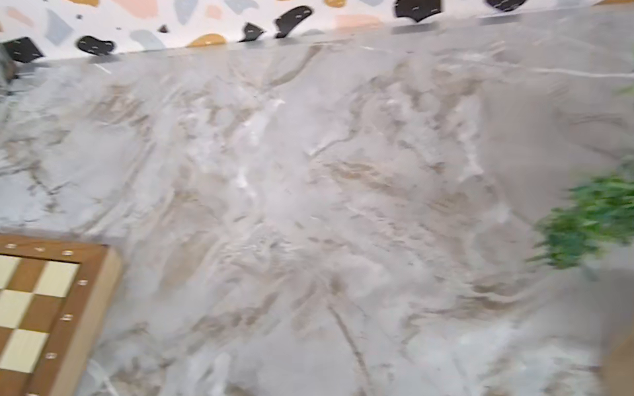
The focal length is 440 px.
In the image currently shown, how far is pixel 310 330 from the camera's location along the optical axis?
12.59 inches

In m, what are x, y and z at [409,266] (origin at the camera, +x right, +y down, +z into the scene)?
(0.067, 0.049, 0.349)

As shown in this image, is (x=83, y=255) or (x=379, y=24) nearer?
(x=83, y=255)

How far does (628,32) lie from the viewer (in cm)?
50.1

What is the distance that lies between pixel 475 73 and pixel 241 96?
0.239m

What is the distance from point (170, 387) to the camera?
0.969 ft

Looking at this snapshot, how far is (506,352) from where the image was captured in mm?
313

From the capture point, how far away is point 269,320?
0.323 metres

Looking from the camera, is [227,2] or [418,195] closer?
[418,195]

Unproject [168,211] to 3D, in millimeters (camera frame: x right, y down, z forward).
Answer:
(-133, 11, 380)

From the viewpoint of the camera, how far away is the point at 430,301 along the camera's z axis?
0.334 m

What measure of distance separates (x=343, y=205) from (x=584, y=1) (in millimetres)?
404

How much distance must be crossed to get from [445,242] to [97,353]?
0.274 metres

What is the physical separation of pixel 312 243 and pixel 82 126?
27.7cm

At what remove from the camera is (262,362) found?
0.306 meters

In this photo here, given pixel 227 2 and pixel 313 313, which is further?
pixel 227 2

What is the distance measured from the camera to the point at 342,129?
432 millimetres

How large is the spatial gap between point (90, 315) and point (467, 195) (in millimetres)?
309

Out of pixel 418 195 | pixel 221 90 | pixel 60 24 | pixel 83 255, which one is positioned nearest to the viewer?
pixel 83 255

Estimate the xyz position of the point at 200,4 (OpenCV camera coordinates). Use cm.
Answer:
(-13.8, -21.0, 50.4)

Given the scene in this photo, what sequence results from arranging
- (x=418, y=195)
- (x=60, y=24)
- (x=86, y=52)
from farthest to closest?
(x=86, y=52) → (x=60, y=24) → (x=418, y=195)

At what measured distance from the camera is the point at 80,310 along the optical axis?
0.297m

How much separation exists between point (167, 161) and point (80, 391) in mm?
199
